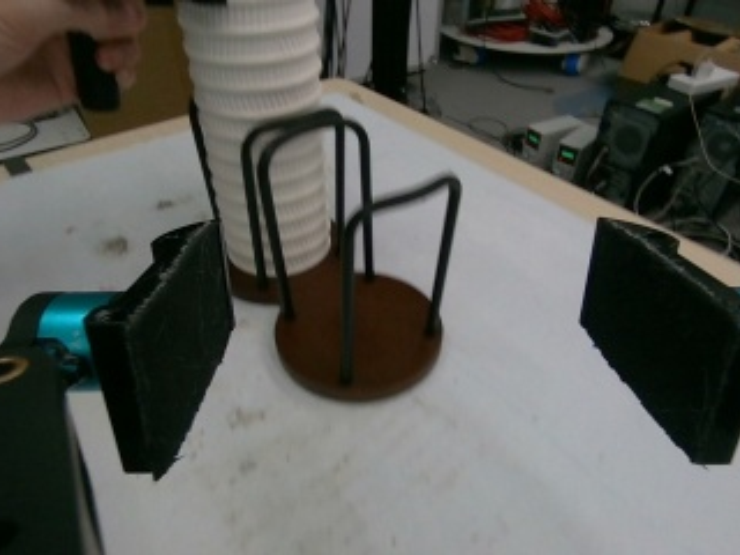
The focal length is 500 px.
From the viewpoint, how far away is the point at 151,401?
0.076 m

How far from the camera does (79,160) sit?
51.7 centimetres

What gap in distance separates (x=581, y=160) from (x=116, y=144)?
4.663 ft

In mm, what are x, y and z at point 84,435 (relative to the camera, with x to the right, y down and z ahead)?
(-156, 87, 272)

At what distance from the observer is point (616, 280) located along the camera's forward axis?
0.099 meters

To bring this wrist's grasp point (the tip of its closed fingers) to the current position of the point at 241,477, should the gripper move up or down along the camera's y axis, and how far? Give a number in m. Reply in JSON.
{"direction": "down", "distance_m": 0.096}

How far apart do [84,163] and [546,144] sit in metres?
1.556

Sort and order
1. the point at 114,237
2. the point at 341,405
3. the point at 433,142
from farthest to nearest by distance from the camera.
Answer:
1. the point at 433,142
2. the point at 114,237
3. the point at 341,405

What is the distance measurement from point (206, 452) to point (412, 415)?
11.3cm

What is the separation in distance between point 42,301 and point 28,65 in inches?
10.61

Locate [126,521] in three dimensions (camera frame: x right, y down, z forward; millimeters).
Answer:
(-116, 116, 238)

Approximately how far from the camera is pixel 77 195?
46.5 centimetres

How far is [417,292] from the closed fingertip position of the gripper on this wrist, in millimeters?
235

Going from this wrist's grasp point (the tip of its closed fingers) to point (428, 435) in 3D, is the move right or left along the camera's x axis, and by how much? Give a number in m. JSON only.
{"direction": "right", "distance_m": 0.024}

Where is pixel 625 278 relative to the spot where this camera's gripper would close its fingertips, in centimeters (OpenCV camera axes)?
(4.0, -0.6, -1.7)

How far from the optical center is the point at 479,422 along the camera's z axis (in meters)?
0.282

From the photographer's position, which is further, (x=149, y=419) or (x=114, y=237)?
(x=114, y=237)

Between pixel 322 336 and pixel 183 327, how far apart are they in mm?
230

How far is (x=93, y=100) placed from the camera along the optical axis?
1.012 ft

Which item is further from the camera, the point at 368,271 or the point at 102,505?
the point at 368,271

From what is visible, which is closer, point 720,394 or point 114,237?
point 720,394

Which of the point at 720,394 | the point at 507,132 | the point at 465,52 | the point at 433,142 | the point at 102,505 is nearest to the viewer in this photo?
the point at 720,394

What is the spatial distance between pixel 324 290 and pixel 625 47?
3086 mm

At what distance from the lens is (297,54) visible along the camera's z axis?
280 millimetres

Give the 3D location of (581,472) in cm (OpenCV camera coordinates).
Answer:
(10.9, 10.1, 25.9)

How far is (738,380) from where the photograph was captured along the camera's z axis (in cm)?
7.0

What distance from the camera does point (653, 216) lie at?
159.1cm
